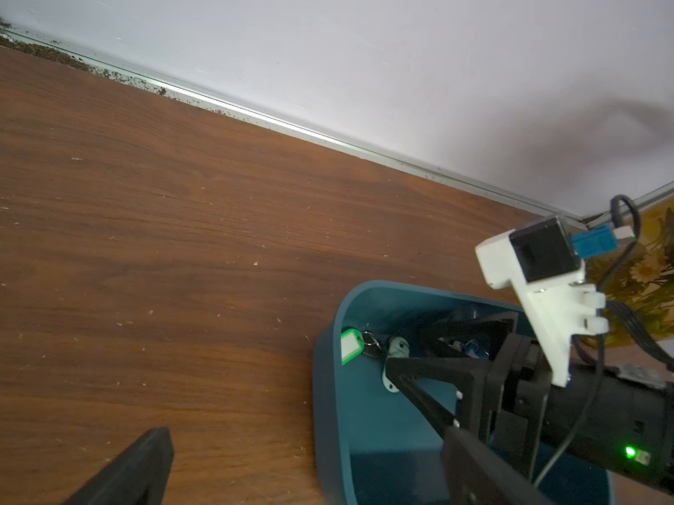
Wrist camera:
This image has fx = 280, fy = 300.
- how far forward along the gripper's pointing direction is the green key tag near 352,344 relative to the finger tips
No need to be exact.
- 13 cm.
- am i left of the green key tag near 352,344
- Yep.
